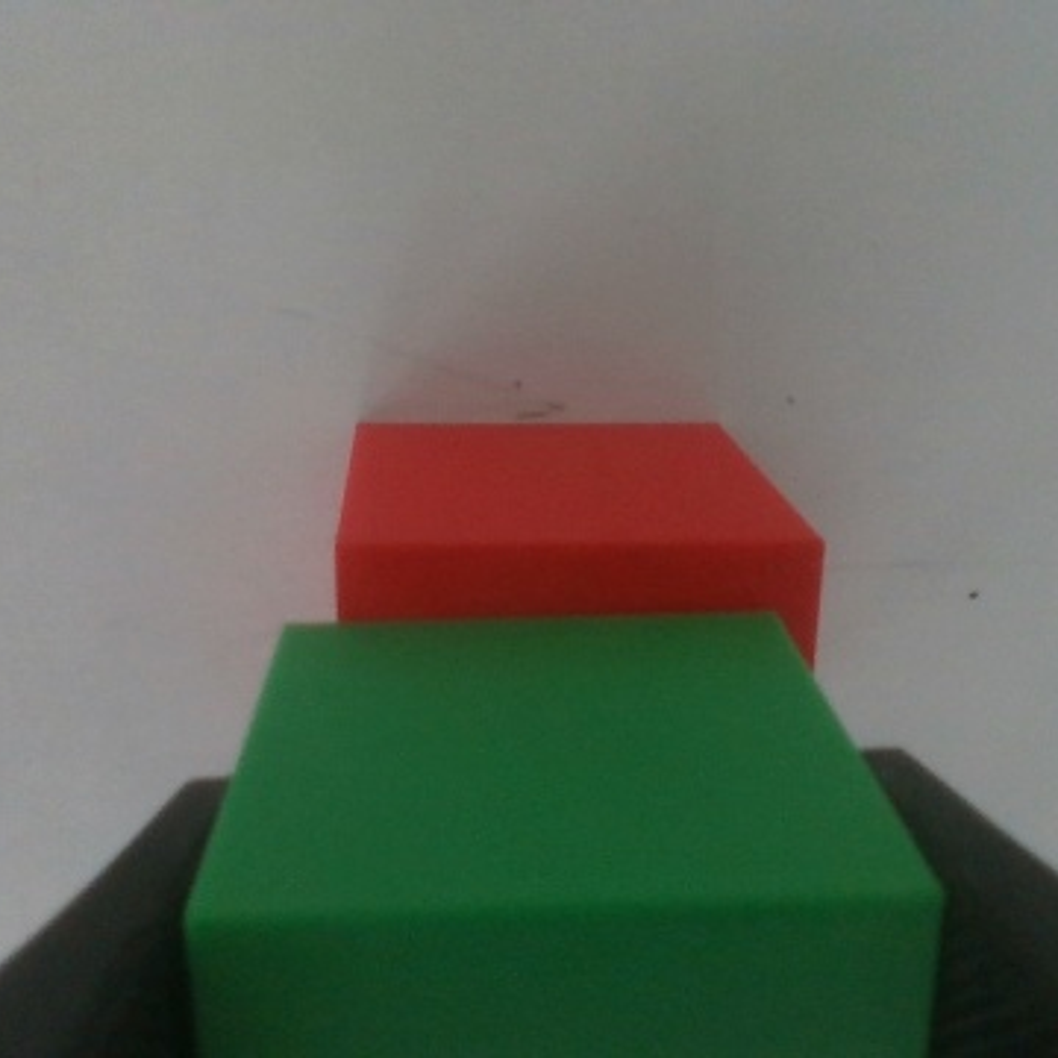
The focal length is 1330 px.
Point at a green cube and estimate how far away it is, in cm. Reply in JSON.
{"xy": [565, 853], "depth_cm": 9.2}
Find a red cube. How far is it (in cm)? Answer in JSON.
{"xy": [618, 515], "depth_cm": 14.2}
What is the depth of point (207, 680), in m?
0.18
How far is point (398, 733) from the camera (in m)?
0.11
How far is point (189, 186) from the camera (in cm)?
16.2
